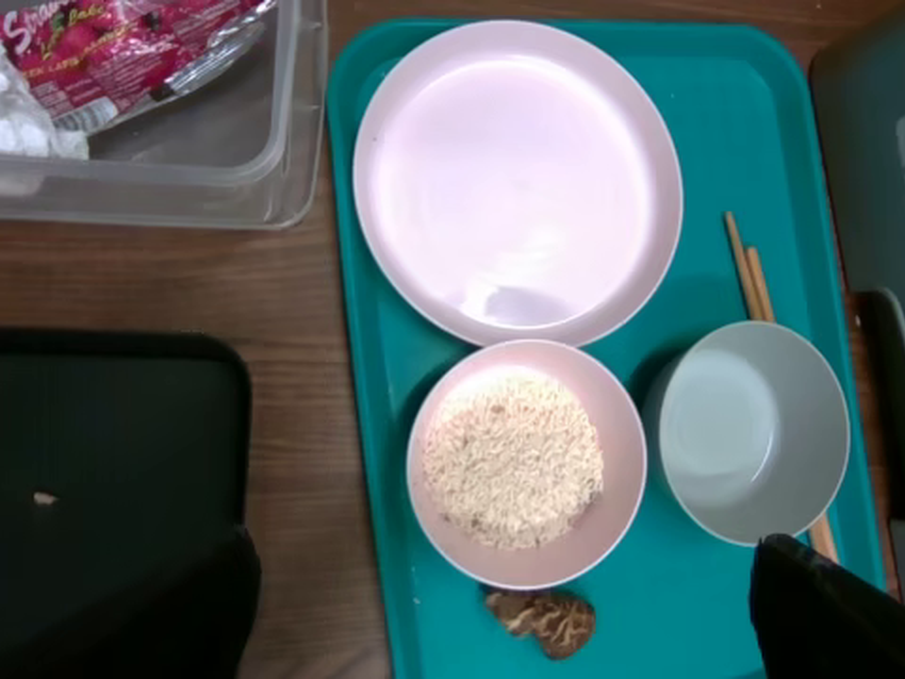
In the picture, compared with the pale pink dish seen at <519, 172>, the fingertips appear lower.
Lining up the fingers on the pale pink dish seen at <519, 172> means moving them 7 millimeters right and 4 millimeters up.
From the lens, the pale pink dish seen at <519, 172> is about 355 millimeters away.
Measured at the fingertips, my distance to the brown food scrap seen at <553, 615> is 244 millimeters.
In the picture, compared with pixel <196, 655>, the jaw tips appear higher.
